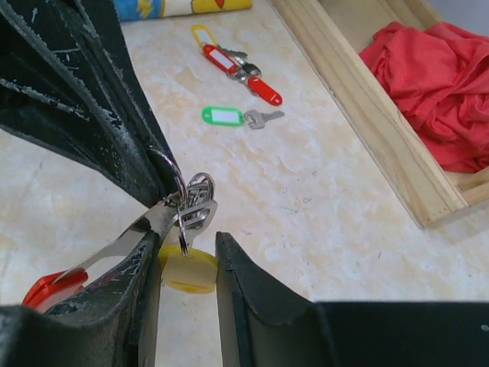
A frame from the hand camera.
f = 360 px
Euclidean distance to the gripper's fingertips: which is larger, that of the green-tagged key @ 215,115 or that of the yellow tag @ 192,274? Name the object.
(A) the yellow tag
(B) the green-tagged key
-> (B)
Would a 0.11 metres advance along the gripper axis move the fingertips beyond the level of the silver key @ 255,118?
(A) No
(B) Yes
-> (A)
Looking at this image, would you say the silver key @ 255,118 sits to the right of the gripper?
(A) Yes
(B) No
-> (A)
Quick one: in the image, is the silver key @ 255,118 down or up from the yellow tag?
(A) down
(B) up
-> (B)
